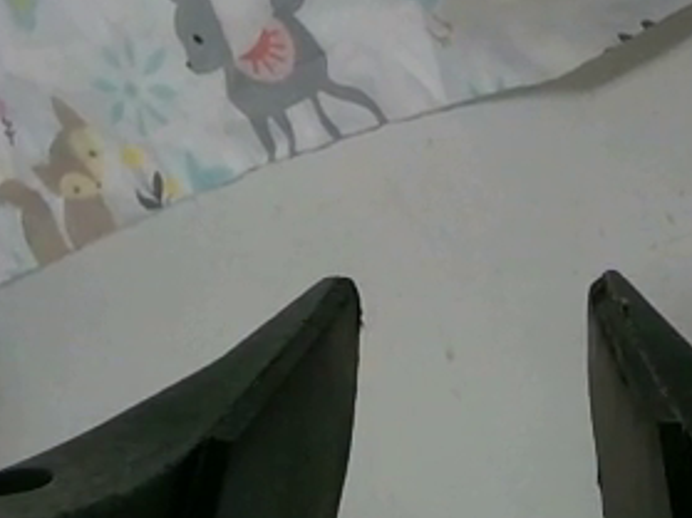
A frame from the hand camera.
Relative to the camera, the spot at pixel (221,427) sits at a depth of 9.2 cm.
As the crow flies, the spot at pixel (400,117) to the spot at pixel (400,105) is 0.4 cm.
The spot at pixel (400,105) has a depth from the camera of 30.1 cm.
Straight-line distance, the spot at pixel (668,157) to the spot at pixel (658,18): 4.0 cm.
